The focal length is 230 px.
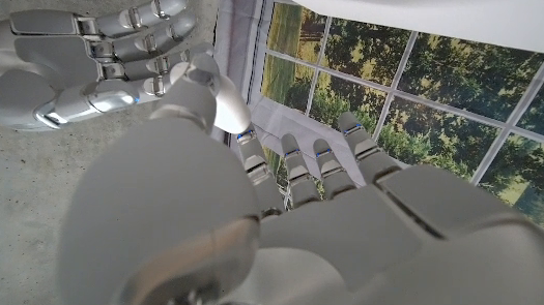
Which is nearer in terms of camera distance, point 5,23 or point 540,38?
point 540,38

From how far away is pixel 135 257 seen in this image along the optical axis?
43 mm

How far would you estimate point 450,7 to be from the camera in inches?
5.98

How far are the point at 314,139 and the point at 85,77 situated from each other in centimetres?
51.8

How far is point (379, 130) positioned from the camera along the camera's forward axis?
1.705ft

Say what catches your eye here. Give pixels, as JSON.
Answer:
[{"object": "case", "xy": [229, 112]}]

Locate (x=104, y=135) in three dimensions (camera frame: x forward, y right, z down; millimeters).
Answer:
(826, -581, -54)

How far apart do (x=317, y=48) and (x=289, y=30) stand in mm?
105

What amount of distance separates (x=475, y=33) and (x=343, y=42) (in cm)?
37.8

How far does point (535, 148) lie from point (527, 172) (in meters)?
0.038

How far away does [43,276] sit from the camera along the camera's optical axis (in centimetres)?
90.2

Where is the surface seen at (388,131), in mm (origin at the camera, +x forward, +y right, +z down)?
(506, 262, -43)

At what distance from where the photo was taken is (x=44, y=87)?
20.4 cm

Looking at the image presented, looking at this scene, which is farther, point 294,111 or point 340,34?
point 294,111

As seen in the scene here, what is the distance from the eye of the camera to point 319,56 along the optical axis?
58.5 centimetres

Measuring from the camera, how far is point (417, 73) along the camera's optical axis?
17.58 inches

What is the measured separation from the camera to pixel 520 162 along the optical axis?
37.3 cm

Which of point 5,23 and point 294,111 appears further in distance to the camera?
point 294,111
